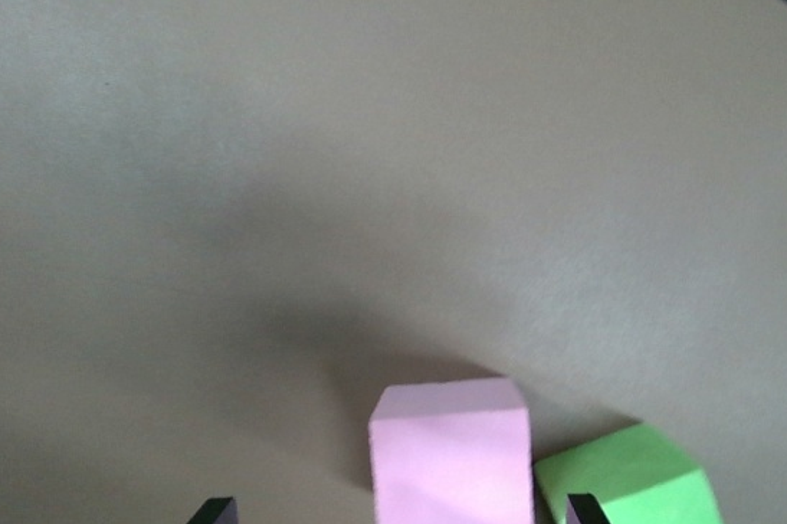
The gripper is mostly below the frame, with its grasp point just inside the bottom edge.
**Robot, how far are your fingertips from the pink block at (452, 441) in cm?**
5.7 cm.

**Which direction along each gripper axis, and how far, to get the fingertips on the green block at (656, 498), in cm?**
Right: 9.8 cm, down: 2.6 cm, forward: 5.4 cm.

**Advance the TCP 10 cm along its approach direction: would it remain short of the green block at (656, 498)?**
No.

